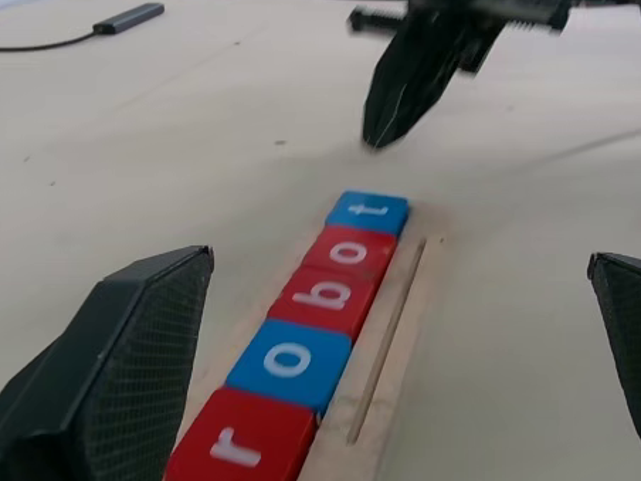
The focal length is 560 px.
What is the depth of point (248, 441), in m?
0.158
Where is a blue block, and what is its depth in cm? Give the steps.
Position in the image: (292, 362)
Opposite edges: (246, 348), (340, 377)
Size in pixels = sqrt((340 - 246)^2 + (377 - 348)^2) = 98 px
Actual size: about 3.4 cm
Depth = focal length * actual size / size in pixels = 560 * 3.4 / 98 = 19.4 cm
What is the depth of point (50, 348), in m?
0.065
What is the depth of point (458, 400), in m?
0.185
